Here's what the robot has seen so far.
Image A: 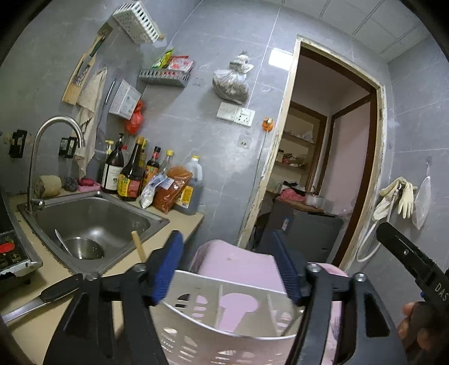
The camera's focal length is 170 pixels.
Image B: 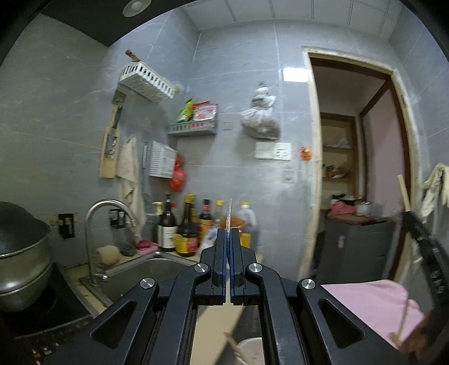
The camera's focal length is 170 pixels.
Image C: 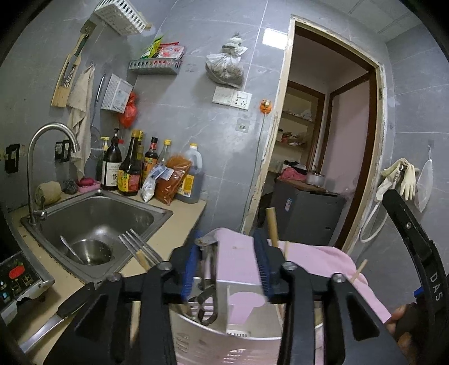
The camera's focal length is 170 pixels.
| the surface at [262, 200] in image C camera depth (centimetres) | 188 |
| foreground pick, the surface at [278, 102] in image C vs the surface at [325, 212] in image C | surface at [278, 102] in image C |
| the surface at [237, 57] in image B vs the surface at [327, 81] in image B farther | surface at [327, 81] in image B |
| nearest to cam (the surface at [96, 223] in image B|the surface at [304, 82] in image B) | surface at [96, 223] in image B |
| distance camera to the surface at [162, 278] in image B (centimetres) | 63 |
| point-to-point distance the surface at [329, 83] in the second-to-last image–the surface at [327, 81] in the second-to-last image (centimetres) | 5 |
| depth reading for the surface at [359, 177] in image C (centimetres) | 89 |
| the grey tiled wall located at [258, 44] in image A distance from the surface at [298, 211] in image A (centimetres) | 114 |
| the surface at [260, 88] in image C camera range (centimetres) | 71 |
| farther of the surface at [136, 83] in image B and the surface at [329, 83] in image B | surface at [329, 83] in image B |
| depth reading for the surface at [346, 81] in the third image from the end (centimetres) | 121 |
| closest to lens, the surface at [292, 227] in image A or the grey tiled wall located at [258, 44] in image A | grey tiled wall located at [258, 44] in image A |
